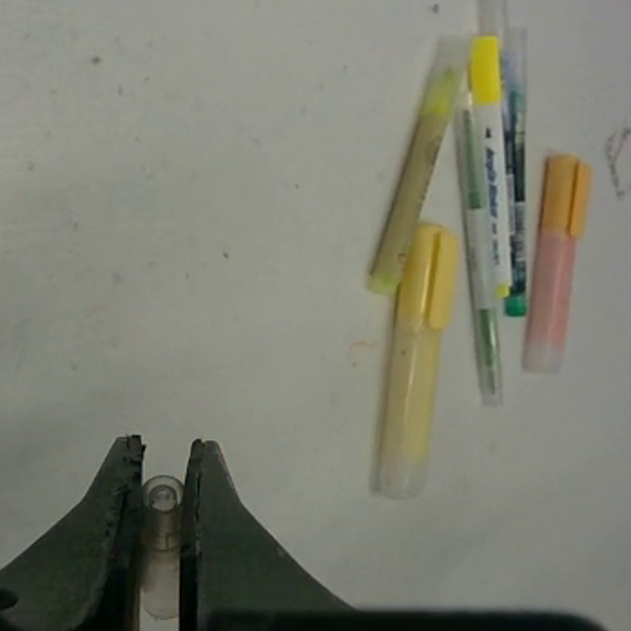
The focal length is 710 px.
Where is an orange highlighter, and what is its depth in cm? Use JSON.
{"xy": [566, 173], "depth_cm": 37.6}
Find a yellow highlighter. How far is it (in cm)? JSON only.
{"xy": [430, 267], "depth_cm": 29.7}
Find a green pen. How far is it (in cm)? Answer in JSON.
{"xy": [477, 236], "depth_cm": 33.2}
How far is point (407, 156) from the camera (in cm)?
30.2
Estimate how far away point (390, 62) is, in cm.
29.0
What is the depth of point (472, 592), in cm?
36.6
